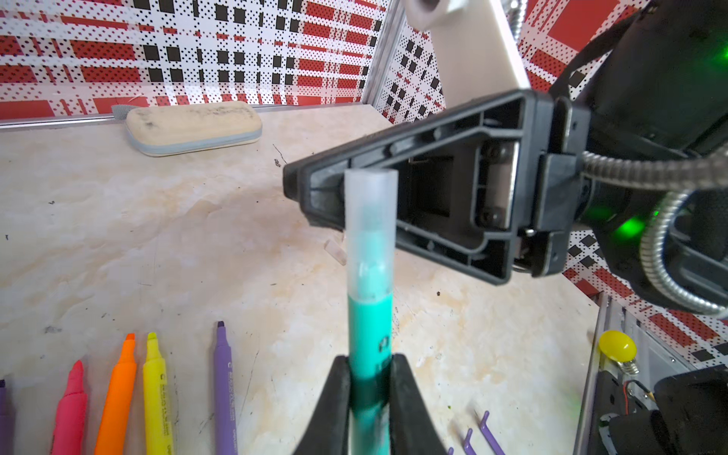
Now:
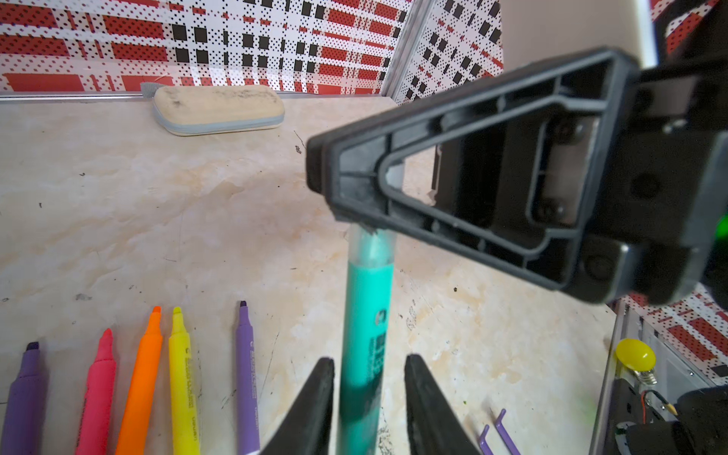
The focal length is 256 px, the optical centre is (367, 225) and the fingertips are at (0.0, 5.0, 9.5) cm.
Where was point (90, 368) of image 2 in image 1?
[60, 403]
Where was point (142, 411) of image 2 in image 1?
[115, 443]
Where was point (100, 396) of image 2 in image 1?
[70, 432]
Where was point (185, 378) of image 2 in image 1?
[160, 405]
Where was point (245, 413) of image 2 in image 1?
[223, 436]
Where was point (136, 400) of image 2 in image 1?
[108, 432]
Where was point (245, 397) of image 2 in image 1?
[223, 420]
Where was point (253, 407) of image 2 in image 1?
[231, 429]
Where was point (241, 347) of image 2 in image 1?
[219, 369]
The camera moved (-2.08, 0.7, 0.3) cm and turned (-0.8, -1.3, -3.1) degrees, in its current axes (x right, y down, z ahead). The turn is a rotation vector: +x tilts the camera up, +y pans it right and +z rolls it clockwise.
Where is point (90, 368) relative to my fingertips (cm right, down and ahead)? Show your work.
Match in image 1: (60, 403)
Lens distortion: small
Corrected for the turn = (60, 403) rotated by (0.8, 1.3, 3.1) degrees = (68, 377)
Shift in x = 68 - 90 = -22 px
Pixels from centre = 68 - 367 = -299 px
Depth = (focal length · move right - pixels from centre · move ahead) / shift = (256 · (-2.08) - (-299) · 0.3) / (-22) = (-532.48 - (-89.7)) / (-22) = -442.78 / (-22) = 20.1 cm
Right of the camera ≈ -21.9 cm
Down from the camera ≈ 10.6 cm
From the fingertips = (right, down, depth) - fingertips = (-21.9, 10.6, 20.1) - (0.0, 5.0, 9.5) = (-21.9, 5.6, 10.6) cm
If I closed now, would that point be between the fingertips? no
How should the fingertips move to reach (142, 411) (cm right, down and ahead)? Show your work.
Match in image 1: (115, 443)
Lens distortion: small
Corrected for the turn = (115, 443) rotated by (0.8, 1.3, 3.1) degrees = (118, 419)
Shift in x = 118 - 142 = -24 px
Pixels from centre = 118 - 367 = -249 px
Depth = (focal length · move right - pixels from centre · move ahead) / shift = (256 · (-2.08) - (-249) · 0.3) / (-24) = (-532.48 - (-74.7)) / (-24) = -457.78 / (-24) = 19.1 cm
Right of the camera ≈ -16.9 cm
Down from the camera ≈ 13.1 cm
From the fingertips = (right, down, depth) - fingertips = (-16.9, 13.1, 19.1) - (0.0, 5.0, 9.5) = (-16.9, 8.1, 9.6) cm
If I closed now, would that point be between the fingertips? no
